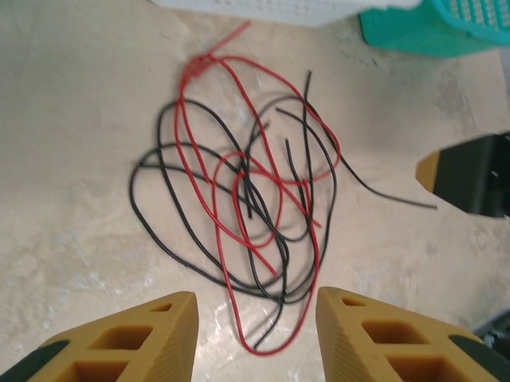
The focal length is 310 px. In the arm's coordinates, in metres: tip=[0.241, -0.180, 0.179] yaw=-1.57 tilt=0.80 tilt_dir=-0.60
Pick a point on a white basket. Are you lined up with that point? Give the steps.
White basket: at (289, 13)
Going straight down, the gripper lands at: (145, 267)
Gap right in the image ≈ 0.108 m
Gap up in the image ≈ 0.232 m
Image right, in the arm's axes = (cos(yaw), sin(yaw)) = (cos(-1.57), sin(-1.57)) = (0.001, -1.000)
Image up, in the arm's axes = (-sin(yaw), cos(yaw)) = (1.000, 0.001)
Move = gap right * image right + gap up * image up = 0.108 * (0.001, -1.000) + 0.232 * (1.000, 0.001) = (0.232, -0.108) m
Goal = tip + move = (0.241, -0.180) + (0.232, -0.108) = (0.473, -0.288) m
Length of the move = sqrt(0.232^2 + (-0.108)^2) = 0.256 m
Lined up (within 0.02 m)? 0.256 >= 0.02, so no
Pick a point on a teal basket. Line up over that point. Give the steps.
Teal basket: at (441, 28)
Going straight down, the gripper lands at: (145, 267)
Gap right in the image ≈ 0.250 m
Gap up in the image ≈ 0.230 m
Image right, in the arm's axes = (cos(yaw), sin(yaw)) = (cos(-1.57), sin(-1.57)) = (0.001, -1.000)
Image up, in the arm's axes = (-sin(yaw), cos(yaw)) = (1.000, 0.001)
Move = gap right * image right + gap up * image up = 0.250 * (0.001, -1.000) + 0.230 * (1.000, 0.001) = (0.230, -0.250) m
Goal = tip + move = (0.241, -0.180) + (0.230, -0.250) = (0.471, -0.430) m
Length of the move = sqrt(0.230^2 + (-0.250)^2) = 0.340 m
Lined up already (within 0.02 m)? 0.340 >= 0.02, so no
